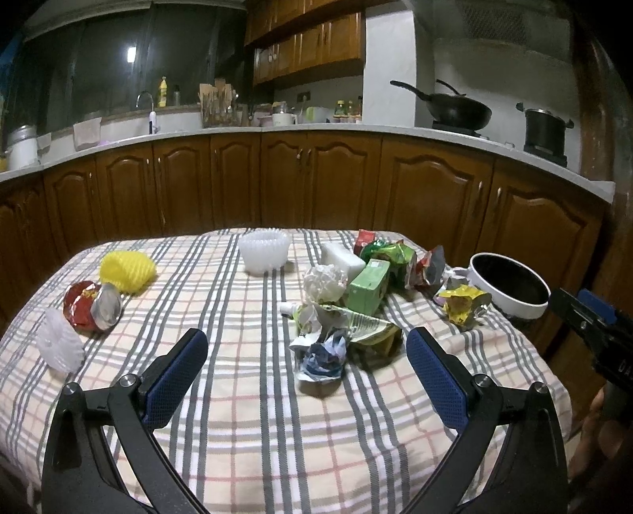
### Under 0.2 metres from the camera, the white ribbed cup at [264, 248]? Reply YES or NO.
NO

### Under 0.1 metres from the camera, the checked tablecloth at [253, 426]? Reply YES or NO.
NO

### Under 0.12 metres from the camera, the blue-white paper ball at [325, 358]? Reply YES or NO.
NO

